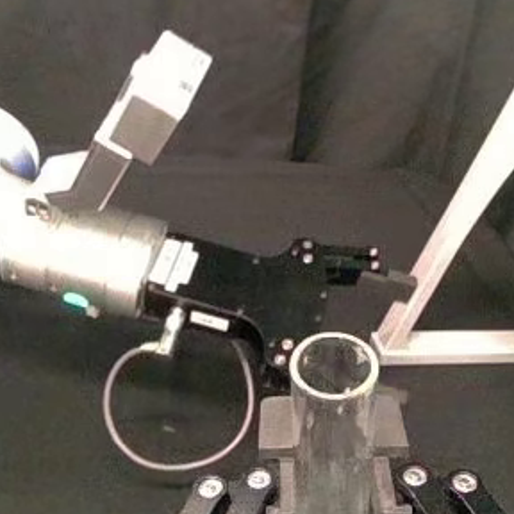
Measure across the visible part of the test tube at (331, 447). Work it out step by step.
Real span ≈ 1.7 cm
Edge pixels: (297, 447), (372, 447)
Span in pixels = 372 - 297 = 75 px
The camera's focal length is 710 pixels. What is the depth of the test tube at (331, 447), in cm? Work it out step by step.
Distance = focal length × real span / span in pixels = 710 × 1.7 / 75 = 16.1 cm
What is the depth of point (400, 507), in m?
0.156
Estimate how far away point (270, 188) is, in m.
0.787
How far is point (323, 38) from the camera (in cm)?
79.9
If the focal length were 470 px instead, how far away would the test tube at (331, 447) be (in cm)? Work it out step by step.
Distance = focal length × real span / span in pixels = 470 × 1.7 / 75 = 10.7 cm
